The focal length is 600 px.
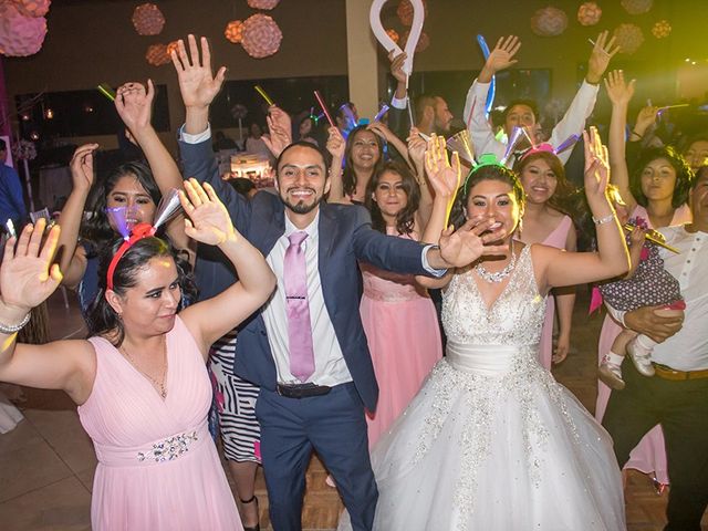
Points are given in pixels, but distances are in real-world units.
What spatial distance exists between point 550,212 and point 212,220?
97.6 inches

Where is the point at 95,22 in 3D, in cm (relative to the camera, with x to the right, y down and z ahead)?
(-526, -494, 1227)

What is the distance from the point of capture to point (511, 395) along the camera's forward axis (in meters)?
2.43

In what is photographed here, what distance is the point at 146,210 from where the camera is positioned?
283 centimetres

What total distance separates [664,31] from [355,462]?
1136 cm

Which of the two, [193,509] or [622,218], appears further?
[622,218]

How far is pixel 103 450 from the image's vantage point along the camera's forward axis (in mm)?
1942

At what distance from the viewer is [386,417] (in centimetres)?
344

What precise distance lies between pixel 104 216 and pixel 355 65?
3.74 m

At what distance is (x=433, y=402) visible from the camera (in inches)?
103

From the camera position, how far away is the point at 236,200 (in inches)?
104

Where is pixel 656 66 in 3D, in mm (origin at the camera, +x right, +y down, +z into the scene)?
(6228, -4088, 12406)

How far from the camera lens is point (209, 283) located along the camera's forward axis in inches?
110

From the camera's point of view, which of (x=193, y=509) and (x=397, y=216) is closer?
(x=193, y=509)

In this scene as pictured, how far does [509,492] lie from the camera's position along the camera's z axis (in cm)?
230

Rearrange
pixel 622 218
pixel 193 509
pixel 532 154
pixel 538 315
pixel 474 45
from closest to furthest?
1. pixel 193 509
2. pixel 538 315
3. pixel 622 218
4. pixel 532 154
5. pixel 474 45

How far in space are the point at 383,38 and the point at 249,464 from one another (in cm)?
354

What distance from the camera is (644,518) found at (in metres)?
3.09

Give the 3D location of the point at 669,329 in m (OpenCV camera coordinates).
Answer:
(1.39, 0.28, 2.66)

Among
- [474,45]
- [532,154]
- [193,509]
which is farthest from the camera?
[474,45]

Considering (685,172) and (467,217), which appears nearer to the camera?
(467,217)

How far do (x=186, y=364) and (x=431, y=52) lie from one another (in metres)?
11.0

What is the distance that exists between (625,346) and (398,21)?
9.58m
